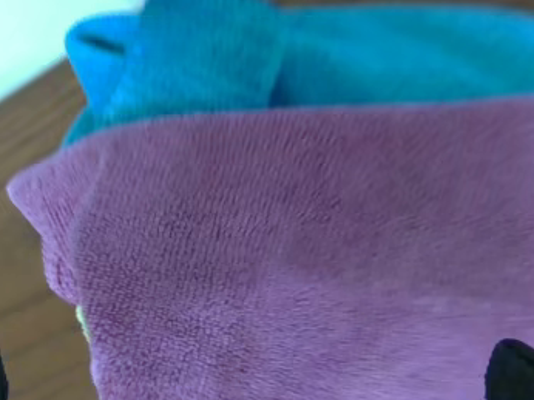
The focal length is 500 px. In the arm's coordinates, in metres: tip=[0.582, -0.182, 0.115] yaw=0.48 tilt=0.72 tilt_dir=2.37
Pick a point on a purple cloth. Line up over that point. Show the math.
Purple cloth: pixel (303, 255)
Where the gripper would land: (292, 355)
Offset right in the image ≈ 0.005 m
Offset up in the image ≈ 0.029 m
Image right, in the arm's axes = (cos(yaw), sin(yaw)) = (cos(0.48), sin(0.48)) = (0.887, 0.462)
Image up, in the arm's axes = (-sin(yaw), cos(yaw)) = (-0.462, 0.887)
Move = offset right × image right + offset up × image up = 0.005 × (0.887, 0.462) + 0.029 × (-0.462, 0.887) = (-0.009, 0.028) m
Target = tip + move = (0.582, -0.182) + (-0.009, 0.028) = (0.573, -0.154) m
Length of the move = √((-0.009)² + 0.028²) = 0.029 m
Lined up already (within 0.02 m)? 0.029 ≥ 0.02, so no
